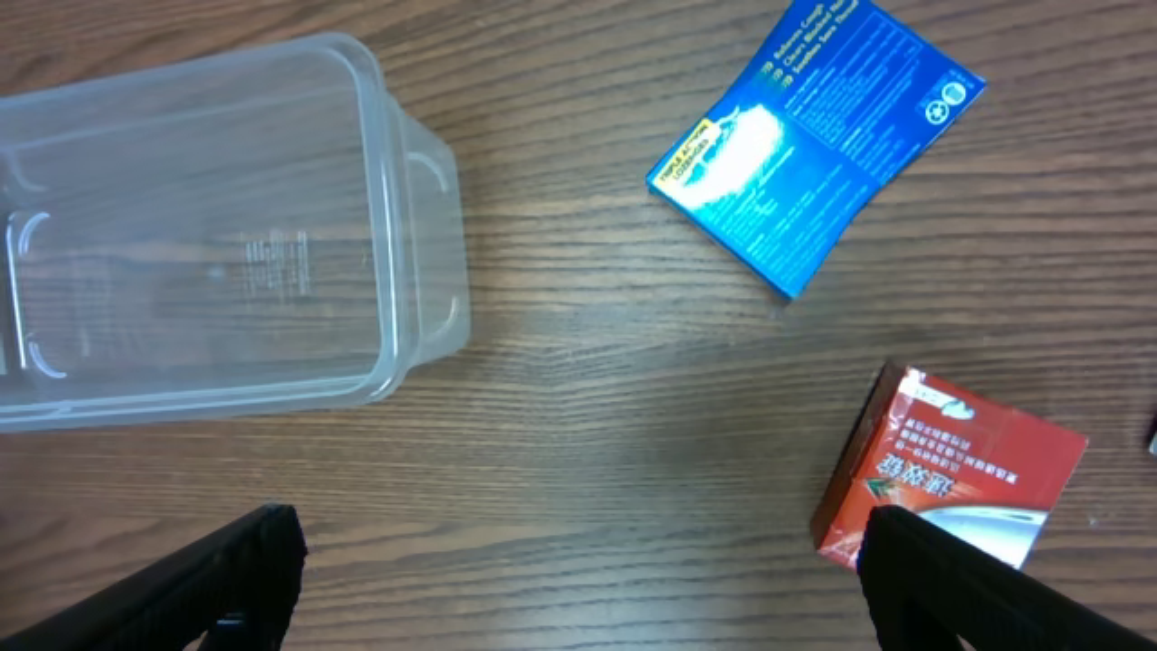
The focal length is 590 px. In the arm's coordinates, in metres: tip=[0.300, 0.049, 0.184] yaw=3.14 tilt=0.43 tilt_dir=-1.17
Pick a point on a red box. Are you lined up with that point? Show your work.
Red box: pixel (953, 458)
Spot straight below the gripper: (646, 380)
Error right in the image ≈ 0.122 m
Error up in the image ≈ -0.023 m
Image right, in the arm's axes = (cos(yaw), sin(yaw)) = (cos(3.14), sin(3.14)) = (-1.000, 0.002)
Image up, in the arm's axes = (-sin(yaw), cos(yaw)) = (-0.002, -1.000)
Move = error right × image right + error up × image up = 0.122 × (-1.000, 0.002) + (-0.023) × (-0.002, -1.000) = (-0.122, 0.023) m
New position = tip + move = (0.300, 0.049) + (-0.122, 0.023) = (0.178, 0.072) m
Distance to move = √((-0.122)² + 0.023²) = 0.124 m
Lined up (within 0.02 m)? 0.124 ≥ 0.02, so no
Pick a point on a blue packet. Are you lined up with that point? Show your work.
Blue packet: pixel (850, 93)
Spot straight below the gripper: (646, 380)
Error right in the image ≈ 0.084 m
Error up in the image ≈ 0.123 m
Image right, in the arm's axes = (cos(yaw), sin(yaw)) = (cos(3.14), sin(3.14)) = (-1.000, 0.002)
Image up, in the arm's axes = (-sin(yaw), cos(yaw)) = (-0.002, -1.000)
Move = error right × image right + error up × image up = 0.084 × (-1.000, 0.002) + 0.123 × (-0.002, -1.000) = (-0.084, -0.123) m
New position = tip + move = (0.300, 0.049) + (-0.084, -0.123) = (0.216, -0.074) m
Distance to move = √((-0.084)² + (-0.123)²) = 0.149 m
Lined up (within 0.02 m)? 0.149 ≥ 0.02, so no
